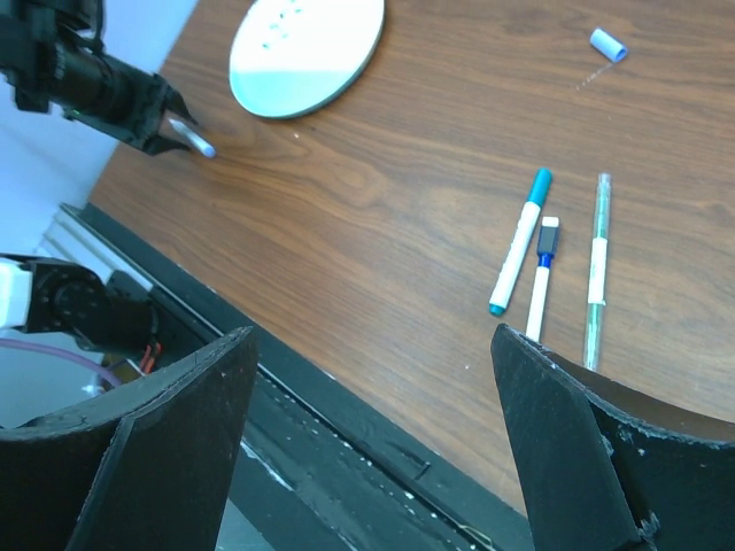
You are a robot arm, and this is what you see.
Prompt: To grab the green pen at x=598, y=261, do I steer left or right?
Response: right

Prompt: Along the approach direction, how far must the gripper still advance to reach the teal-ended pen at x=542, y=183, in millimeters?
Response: 208 mm

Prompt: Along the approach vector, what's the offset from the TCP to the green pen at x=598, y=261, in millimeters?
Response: 139 mm

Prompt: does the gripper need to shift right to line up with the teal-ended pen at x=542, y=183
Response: yes

